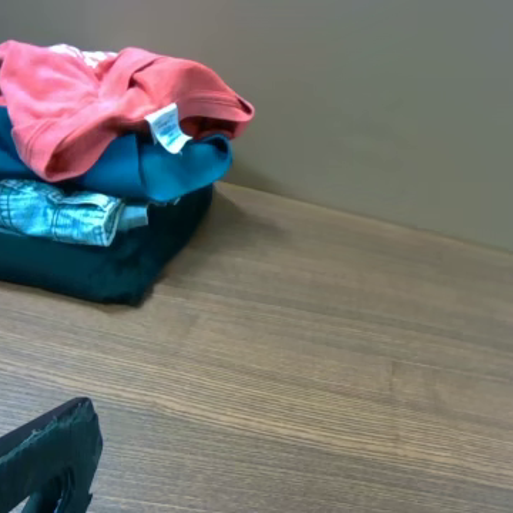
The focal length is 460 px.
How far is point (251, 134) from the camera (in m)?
0.585
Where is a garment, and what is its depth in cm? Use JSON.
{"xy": [103, 275], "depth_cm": 35.4}
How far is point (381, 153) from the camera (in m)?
0.588
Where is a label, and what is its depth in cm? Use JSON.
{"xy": [170, 136], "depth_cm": 39.6}
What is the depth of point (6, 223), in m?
0.357
